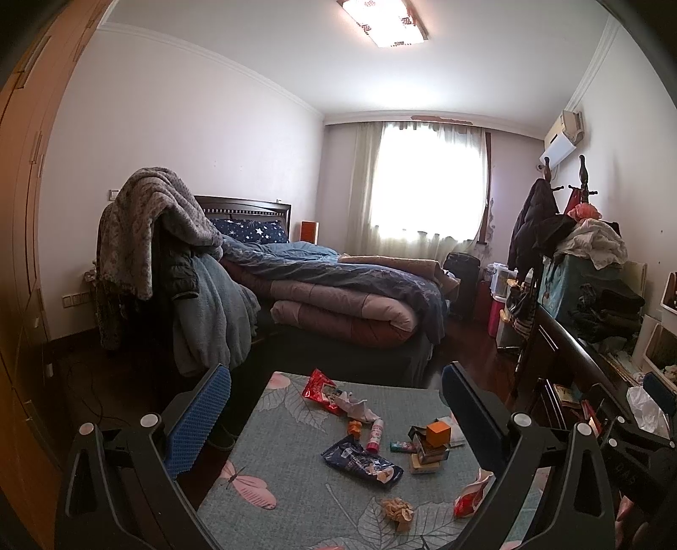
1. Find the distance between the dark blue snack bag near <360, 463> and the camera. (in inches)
14.3 in
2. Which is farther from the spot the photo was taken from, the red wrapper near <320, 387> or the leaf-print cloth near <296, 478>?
the red wrapper
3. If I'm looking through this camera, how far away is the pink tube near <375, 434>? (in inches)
17.2 in
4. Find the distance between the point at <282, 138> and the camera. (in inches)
109.4 in
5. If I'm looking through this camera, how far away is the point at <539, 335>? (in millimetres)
1142 mm
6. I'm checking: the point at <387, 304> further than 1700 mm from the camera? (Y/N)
N
